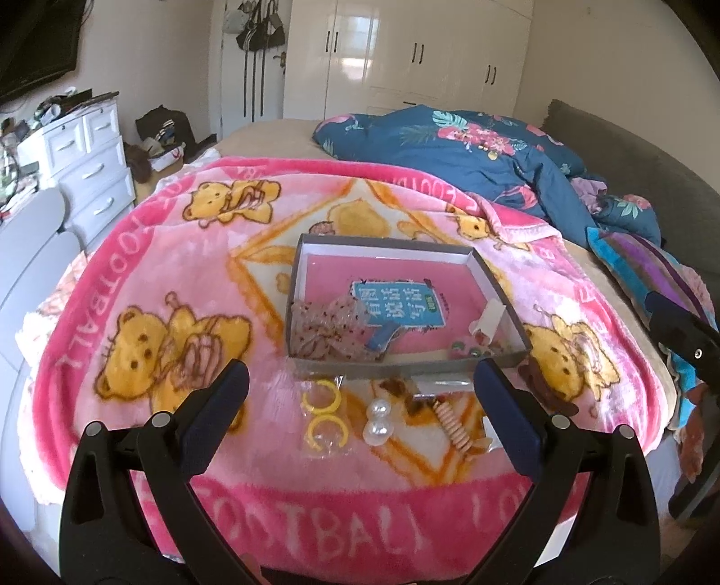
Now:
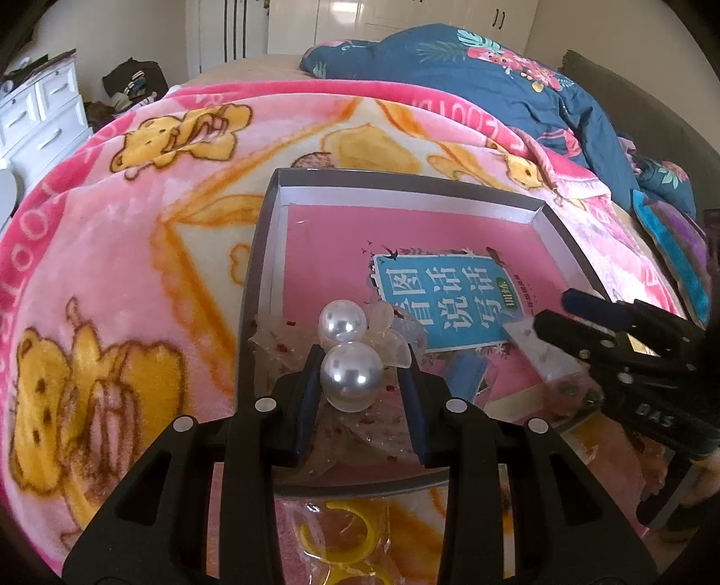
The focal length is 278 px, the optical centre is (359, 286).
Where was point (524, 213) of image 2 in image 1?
[461, 256]
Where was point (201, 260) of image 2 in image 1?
[259, 279]
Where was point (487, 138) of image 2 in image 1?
[447, 204]
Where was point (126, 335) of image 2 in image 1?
[214, 312]
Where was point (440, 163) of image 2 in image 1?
[406, 226]
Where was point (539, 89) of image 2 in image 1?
[494, 157]
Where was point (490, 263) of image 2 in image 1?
[423, 287]
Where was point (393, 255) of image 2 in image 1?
[363, 282]
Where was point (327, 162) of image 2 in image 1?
[331, 228]
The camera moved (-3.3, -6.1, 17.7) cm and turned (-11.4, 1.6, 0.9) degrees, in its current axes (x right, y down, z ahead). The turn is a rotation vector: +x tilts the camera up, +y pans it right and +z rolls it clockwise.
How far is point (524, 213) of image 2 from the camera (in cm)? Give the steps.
In image 1: (461, 256)
Lens distortion: too large to triangulate
Estimated depth ~ 27.8 cm
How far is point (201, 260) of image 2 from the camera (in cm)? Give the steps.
In image 1: (259, 279)
Lens distortion: too large to triangulate
Estimated depth ~ 18.4 cm
